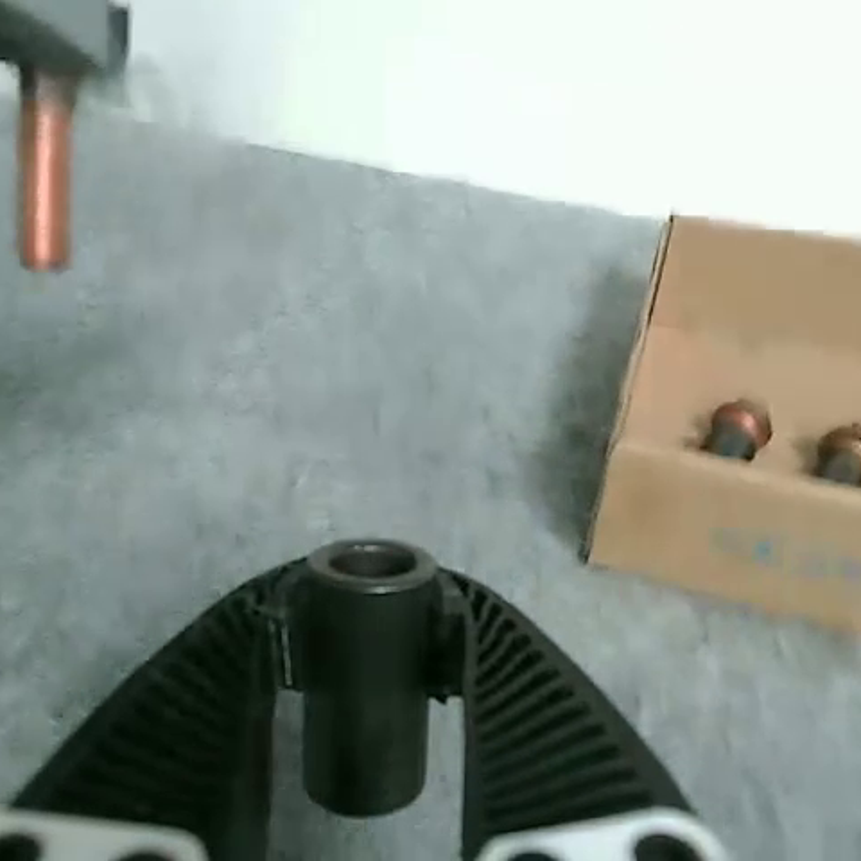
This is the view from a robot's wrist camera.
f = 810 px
Question: If the robot grabbed at the view's centre and missed the brown cardboard box at (829, 330), on which side of the brown cardboard box at (829, 330) did that attempt land, left or right?
Answer: left

Question: To push the brown cardboard box at (829, 330) off the farther of the photo's left and right edges, which side of it do I poke, right or left?
Answer: right

